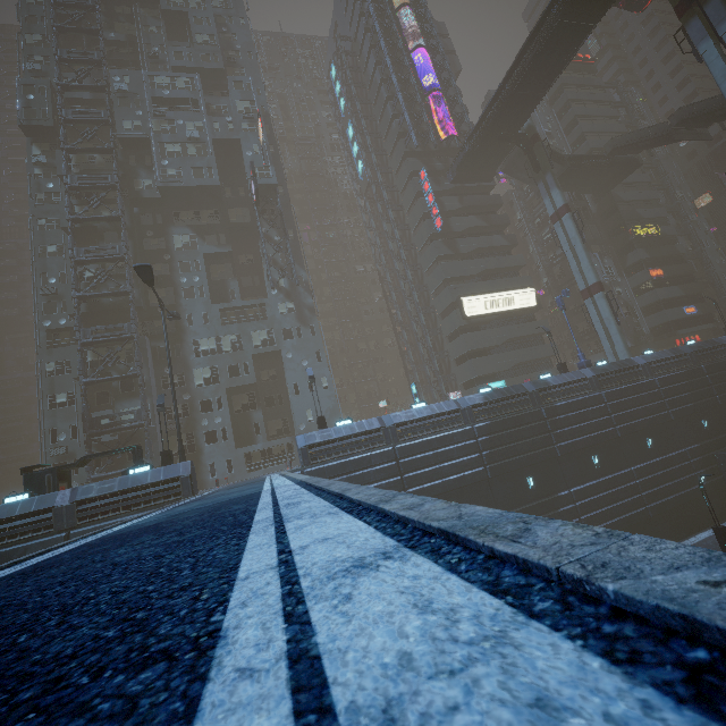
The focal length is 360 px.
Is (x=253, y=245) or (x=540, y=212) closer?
(x=253, y=245)

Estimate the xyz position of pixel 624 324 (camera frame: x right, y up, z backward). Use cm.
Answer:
(3358, 488, -4662)

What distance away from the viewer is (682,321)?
47625mm

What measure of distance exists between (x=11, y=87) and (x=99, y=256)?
74708mm

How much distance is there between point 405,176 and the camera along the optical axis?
1855 inches

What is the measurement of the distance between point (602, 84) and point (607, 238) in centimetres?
2682

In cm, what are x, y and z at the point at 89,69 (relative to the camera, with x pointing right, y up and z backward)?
(-2929, 3135, -3881)

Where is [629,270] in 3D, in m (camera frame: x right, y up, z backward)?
(37.28, 12.96, -50.88)

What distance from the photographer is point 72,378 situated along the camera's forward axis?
3272cm

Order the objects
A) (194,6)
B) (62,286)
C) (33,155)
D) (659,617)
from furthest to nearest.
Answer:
(194,6)
(33,155)
(62,286)
(659,617)

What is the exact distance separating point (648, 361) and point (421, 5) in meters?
61.9

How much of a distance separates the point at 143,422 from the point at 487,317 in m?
36.6

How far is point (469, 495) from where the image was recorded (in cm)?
2411

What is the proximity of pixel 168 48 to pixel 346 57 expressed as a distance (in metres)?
27.6

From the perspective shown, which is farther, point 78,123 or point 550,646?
point 78,123

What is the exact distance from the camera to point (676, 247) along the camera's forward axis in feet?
167

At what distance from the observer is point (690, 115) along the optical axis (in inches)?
1428

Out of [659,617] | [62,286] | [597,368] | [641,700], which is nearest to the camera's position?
[641,700]

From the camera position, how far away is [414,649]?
74 centimetres

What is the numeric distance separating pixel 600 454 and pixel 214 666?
108ft

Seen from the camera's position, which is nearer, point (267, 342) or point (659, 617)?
point (659, 617)

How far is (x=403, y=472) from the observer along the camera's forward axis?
2323cm

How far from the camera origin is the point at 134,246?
117 ft
